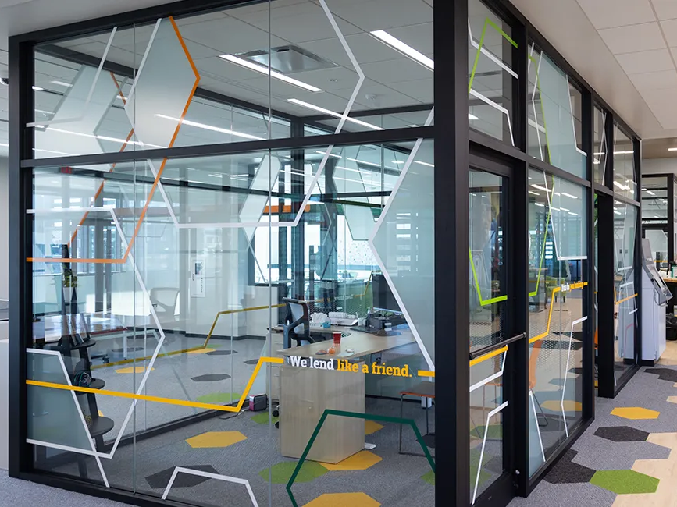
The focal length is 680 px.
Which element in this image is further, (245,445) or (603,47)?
(603,47)

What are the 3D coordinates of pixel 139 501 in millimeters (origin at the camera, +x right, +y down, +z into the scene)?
(-1092, 1360, 3730)

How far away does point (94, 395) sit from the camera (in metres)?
3.94

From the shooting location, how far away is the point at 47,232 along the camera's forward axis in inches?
163

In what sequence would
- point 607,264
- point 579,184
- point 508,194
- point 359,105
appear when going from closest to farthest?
point 359,105, point 508,194, point 579,184, point 607,264

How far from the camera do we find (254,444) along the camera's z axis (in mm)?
3362

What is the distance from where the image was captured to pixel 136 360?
12.3ft

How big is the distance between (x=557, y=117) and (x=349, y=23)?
206 centimetres

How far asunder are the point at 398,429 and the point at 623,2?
2.64 meters

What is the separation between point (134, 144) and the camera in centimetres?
378

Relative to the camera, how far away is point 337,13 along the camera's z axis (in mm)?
3191

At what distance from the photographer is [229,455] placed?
345 centimetres

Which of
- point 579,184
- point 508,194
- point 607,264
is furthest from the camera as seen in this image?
point 607,264

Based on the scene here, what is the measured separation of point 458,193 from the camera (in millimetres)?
3020

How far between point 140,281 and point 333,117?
1425mm

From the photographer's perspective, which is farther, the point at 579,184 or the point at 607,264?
the point at 607,264

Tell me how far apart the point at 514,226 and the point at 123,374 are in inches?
93.6

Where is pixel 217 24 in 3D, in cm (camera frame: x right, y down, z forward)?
(-63, -119, 352)

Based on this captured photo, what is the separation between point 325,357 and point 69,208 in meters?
1.88

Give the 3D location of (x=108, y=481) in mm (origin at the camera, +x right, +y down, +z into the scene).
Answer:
(-1309, 1302, 3878)

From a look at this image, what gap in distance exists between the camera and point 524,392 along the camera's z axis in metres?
3.91

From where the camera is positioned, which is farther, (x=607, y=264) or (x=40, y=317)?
(x=607, y=264)

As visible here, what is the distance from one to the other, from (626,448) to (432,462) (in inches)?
96.3
